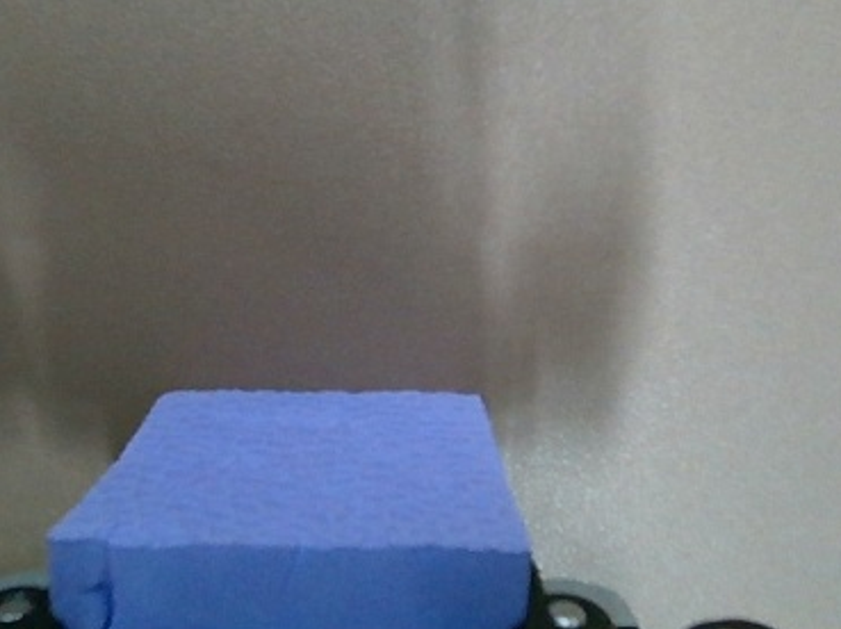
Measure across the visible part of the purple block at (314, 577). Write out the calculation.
Actual size ≈ 5.8 cm
Edge pixels: (53, 577), (527, 577)
Size in pixels = 527 - 53 = 474 px
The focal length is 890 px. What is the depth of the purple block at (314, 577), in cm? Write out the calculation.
Distance from the camera = focal length · actual size / size in pixels = 890 · 5.8 / 474 = 10.9 cm
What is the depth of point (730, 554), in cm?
16.7
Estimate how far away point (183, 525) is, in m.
0.110
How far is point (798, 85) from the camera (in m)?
0.148
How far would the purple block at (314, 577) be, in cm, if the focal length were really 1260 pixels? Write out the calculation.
Distance from the camera = focal length · actual size / size in pixels = 1260 · 5.8 / 474 = 15.4 cm
